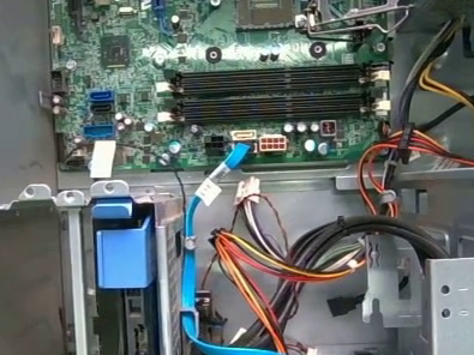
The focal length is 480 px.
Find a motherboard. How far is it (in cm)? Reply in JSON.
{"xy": [213, 29], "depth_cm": 34.4}
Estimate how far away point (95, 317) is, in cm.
21.6
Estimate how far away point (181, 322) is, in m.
0.276
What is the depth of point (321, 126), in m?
0.335
